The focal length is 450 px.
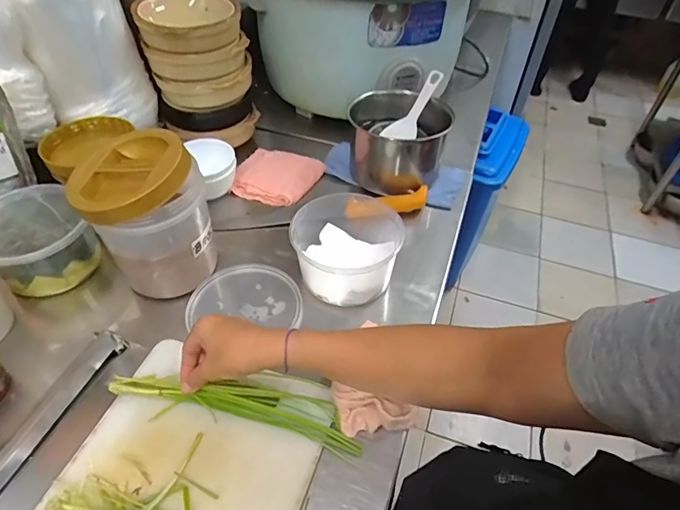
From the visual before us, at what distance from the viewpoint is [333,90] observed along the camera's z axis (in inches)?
34.03

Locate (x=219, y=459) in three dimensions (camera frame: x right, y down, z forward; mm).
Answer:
(-122, 207, 458)

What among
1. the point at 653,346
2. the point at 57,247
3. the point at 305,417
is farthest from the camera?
the point at 57,247

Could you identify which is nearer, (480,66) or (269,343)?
(269,343)

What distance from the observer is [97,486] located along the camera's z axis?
0.43 m

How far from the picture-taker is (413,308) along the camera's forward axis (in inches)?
23.93

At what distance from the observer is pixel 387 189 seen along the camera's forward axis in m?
0.80

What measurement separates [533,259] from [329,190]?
152.2 cm

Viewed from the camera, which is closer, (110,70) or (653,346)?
(653,346)

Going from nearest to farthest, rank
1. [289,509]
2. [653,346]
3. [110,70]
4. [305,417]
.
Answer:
[653,346], [289,509], [305,417], [110,70]

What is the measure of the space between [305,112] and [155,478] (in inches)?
28.88

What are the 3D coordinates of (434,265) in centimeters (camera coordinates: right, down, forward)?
(13.9, 1.6, 66.5)

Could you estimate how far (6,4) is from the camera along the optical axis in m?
0.55

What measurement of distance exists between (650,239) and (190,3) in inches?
94.38

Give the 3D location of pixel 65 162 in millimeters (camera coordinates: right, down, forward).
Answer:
(-397, -133, 653)

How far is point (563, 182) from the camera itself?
2.53 metres

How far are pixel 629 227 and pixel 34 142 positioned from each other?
2.55 metres

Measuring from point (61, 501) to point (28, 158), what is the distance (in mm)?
466

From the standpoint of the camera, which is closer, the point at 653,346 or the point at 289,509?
the point at 653,346

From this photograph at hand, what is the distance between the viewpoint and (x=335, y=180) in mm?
805

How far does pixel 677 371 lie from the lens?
0.25 meters

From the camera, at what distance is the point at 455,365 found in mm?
379

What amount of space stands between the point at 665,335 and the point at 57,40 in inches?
29.13
